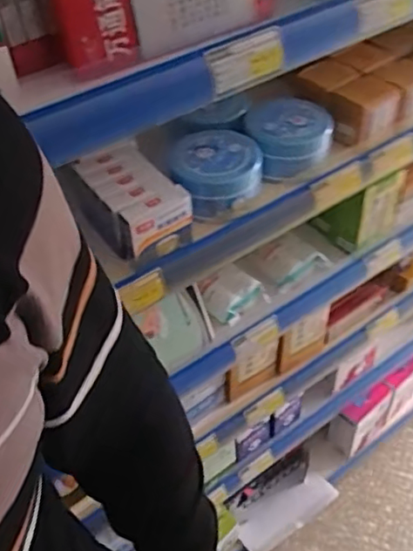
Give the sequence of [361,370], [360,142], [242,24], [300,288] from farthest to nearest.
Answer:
[361,370] → [300,288] → [360,142] → [242,24]

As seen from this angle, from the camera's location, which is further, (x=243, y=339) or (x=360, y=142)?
(x=243, y=339)

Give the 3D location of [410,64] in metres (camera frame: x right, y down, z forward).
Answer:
(0.245, -0.253, 0.687)

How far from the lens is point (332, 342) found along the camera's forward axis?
37.89 inches

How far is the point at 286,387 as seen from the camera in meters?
0.943

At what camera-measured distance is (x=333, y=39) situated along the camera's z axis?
49.2 centimetres

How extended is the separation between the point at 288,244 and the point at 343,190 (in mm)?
155

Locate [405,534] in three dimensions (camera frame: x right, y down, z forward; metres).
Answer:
(0.419, 0.544, 1.290)

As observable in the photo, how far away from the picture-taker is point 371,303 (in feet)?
3.168

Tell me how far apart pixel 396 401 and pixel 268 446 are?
35.1 cm

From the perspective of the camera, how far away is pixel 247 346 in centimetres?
75.1

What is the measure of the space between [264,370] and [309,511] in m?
0.436

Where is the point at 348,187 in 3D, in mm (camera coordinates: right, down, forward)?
(162, -100, 663)

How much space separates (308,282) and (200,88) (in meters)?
0.406

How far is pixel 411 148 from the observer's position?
707 mm

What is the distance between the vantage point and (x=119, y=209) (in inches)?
20.30

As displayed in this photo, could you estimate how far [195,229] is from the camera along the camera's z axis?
0.597m

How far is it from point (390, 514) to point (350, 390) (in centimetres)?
37.3

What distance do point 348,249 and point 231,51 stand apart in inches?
17.62

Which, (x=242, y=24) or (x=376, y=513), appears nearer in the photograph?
(x=242, y=24)

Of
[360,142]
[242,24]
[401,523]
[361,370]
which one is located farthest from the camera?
[401,523]

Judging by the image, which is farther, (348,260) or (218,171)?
(348,260)

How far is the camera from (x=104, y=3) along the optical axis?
38.3cm
